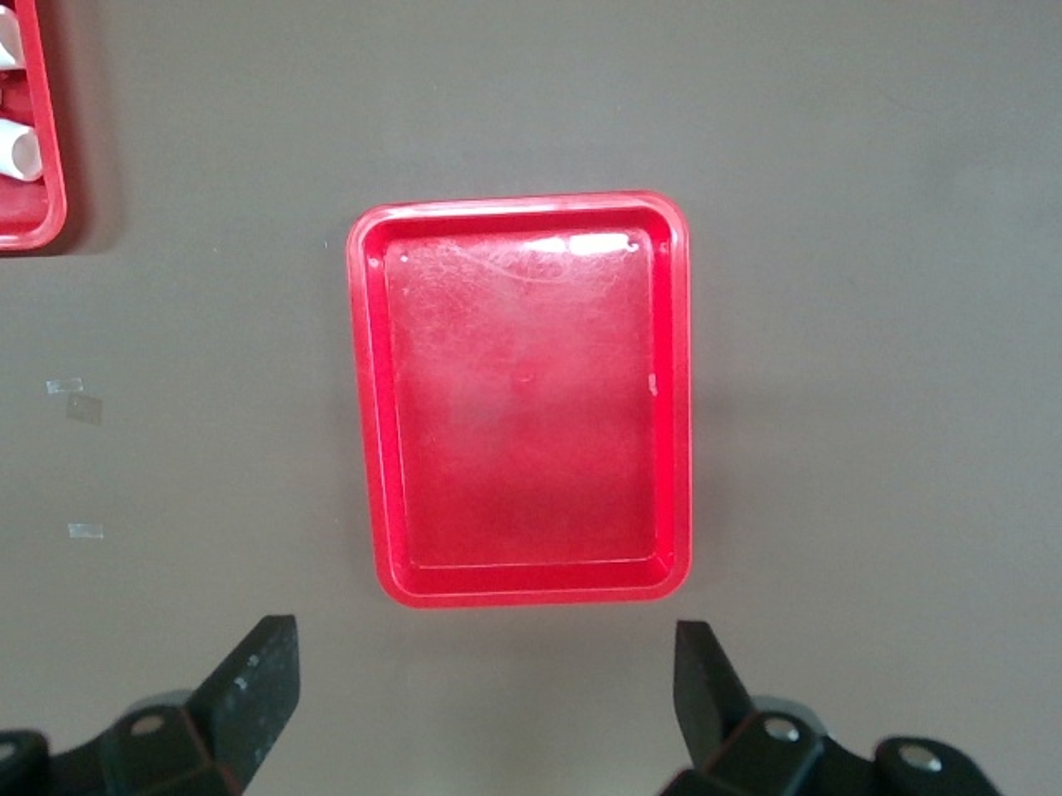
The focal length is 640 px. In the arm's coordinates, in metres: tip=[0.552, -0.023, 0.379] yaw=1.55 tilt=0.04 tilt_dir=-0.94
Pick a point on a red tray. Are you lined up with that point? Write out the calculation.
Red tray: at (521, 324)
Where the gripper would land: (531, 408)
Gap right in the image: about -0.006 m
Gap up in the image: about 0.071 m
Image right, in the arm's axes = (cos(yaw), sin(yaw)) = (cos(1.55), sin(1.55)) = (0.021, 1.000)
Image up, in the arm's axes = (-sin(yaw), cos(yaw)) = (-1.000, 0.021)
Move = gap right * image right + gap up * image up = -0.006 * (0.021, 1.000) + 0.071 * (-1.000, 0.021) = (-0.071, -0.005) m
Goal = tip + move = (0.552, -0.023) + (-0.071, -0.005) = (0.481, -0.028) m
Distance to move = sqrt((-0.071)^2 + (-0.005)^2) = 0.071 m
Lined up (within 0.02 m)? 0.071 >= 0.02, so no
